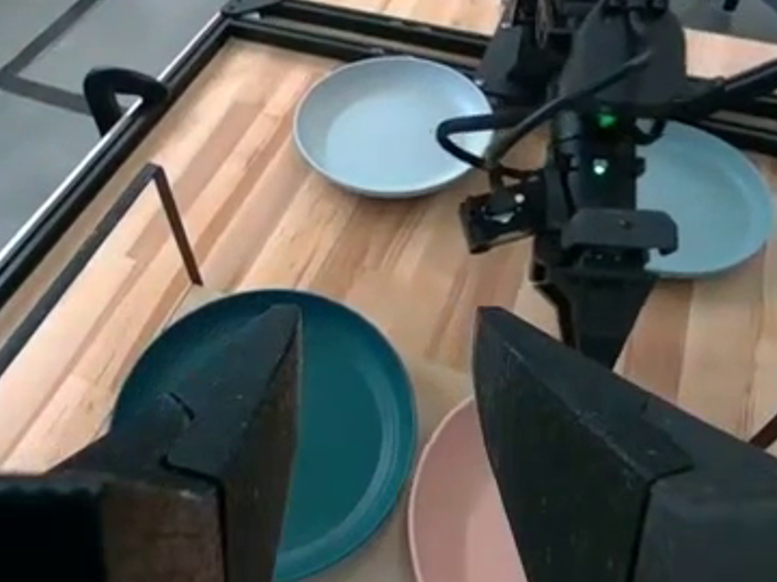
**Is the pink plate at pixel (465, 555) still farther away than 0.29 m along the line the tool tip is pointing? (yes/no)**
No.

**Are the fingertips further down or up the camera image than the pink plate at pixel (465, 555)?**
Up.

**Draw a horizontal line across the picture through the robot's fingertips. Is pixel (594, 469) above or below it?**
Below.

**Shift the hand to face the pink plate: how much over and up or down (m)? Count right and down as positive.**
[0.069, 0.280]

